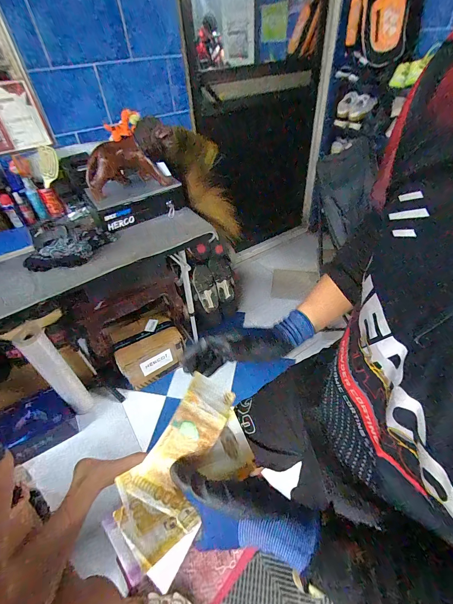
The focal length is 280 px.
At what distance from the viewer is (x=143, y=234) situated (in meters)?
1.005

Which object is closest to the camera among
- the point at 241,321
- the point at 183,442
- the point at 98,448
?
the point at 183,442

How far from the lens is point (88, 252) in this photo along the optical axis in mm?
886

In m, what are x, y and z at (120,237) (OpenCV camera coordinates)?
(-0.369, -0.226, 0.982)

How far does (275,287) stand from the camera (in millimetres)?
1741

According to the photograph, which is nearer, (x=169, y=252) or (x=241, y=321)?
(x=169, y=252)

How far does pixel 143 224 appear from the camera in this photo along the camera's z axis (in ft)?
3.381

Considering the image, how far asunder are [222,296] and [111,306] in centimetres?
52.1

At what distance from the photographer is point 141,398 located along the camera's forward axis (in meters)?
1.375

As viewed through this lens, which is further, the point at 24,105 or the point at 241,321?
the point at 241,321

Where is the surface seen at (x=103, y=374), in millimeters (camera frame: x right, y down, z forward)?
(-556, 324, 1282)

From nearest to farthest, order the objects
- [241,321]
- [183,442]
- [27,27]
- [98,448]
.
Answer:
[183,442] < [27,27] < [98,448] < [241,321]

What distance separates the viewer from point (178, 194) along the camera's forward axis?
1059 mm

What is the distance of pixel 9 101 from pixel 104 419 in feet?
4.209

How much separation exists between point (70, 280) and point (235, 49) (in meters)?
2.402

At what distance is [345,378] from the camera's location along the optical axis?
1.131 ft

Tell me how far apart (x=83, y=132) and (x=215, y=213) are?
23.53 inches

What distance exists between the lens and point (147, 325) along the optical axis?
4.324ft

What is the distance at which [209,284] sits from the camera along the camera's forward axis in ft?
4.562

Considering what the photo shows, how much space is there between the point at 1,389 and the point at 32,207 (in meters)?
0.691

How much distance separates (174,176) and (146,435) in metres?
1.163

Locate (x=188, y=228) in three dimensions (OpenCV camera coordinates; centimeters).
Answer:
(-14.0, -27.1, 102.7)

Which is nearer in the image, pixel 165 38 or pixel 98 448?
pixel 165 38
